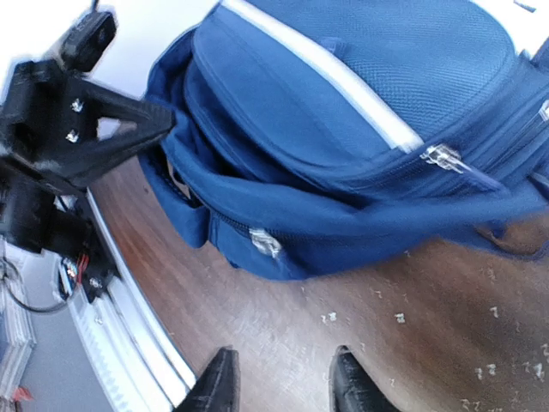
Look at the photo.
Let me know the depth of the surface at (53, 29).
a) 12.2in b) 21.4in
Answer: a
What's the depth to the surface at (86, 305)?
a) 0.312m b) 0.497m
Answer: a
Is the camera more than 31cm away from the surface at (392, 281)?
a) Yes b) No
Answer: b
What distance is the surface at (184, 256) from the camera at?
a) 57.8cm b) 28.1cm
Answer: b
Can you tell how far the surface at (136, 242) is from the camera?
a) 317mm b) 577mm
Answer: a
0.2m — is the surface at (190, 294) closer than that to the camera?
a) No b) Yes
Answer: a
